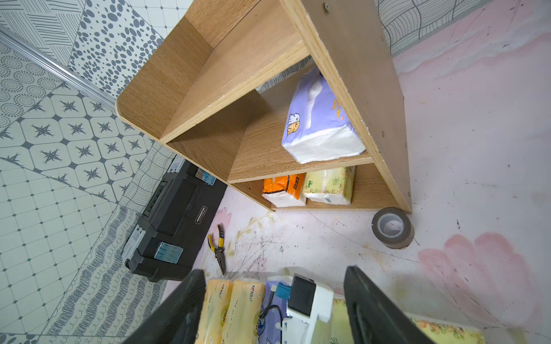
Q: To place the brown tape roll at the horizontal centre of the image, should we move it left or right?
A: Left
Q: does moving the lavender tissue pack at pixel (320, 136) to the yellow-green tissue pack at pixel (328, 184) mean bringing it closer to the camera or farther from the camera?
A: Farther
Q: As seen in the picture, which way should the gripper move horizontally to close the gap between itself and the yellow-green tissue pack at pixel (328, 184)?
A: Right
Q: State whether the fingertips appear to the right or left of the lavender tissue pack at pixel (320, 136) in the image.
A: Left
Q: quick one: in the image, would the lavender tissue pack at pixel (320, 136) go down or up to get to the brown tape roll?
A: Down
